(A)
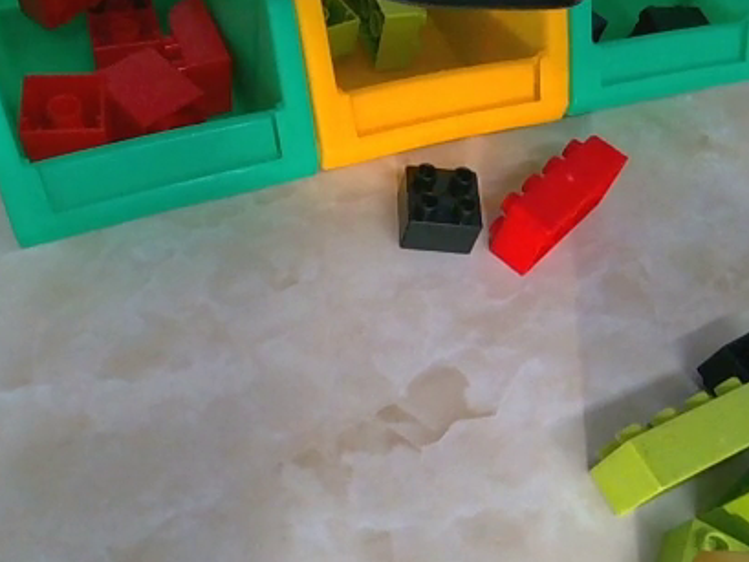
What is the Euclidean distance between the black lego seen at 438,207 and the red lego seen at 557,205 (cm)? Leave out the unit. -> 4.9
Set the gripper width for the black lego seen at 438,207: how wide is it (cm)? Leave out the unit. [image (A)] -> 3.4
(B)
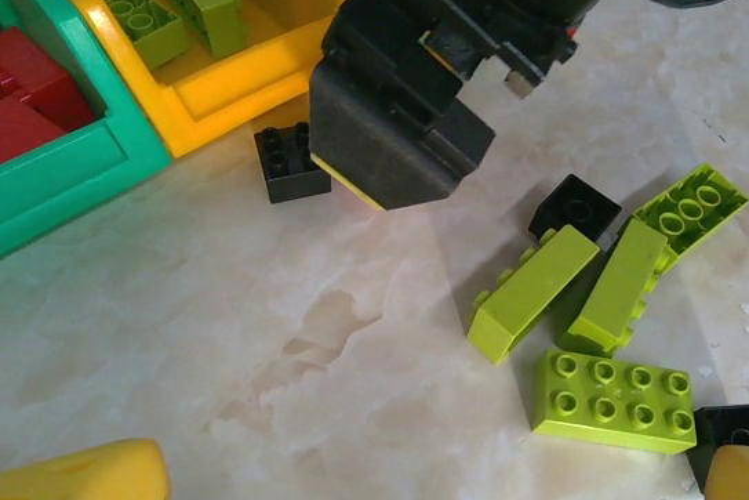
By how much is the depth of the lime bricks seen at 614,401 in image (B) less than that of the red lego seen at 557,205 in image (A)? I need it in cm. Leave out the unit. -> 7.3
